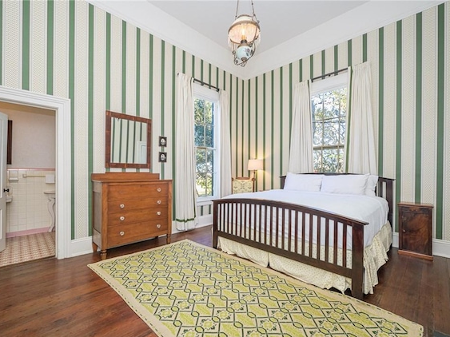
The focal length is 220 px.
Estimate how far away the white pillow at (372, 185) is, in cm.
331.4
